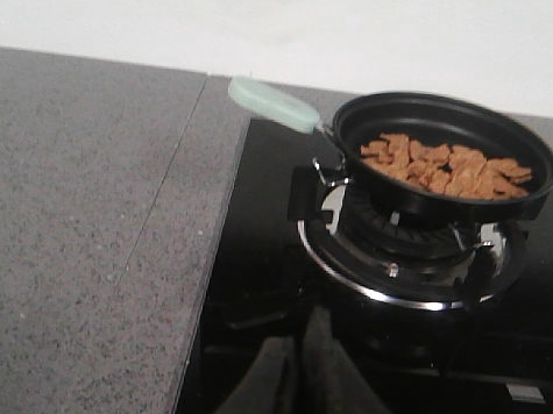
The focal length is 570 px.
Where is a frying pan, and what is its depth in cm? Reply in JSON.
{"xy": [435, 119], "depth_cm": 48.5}
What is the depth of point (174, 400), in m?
0.329
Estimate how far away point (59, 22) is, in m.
0.648
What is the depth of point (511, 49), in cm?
65.1
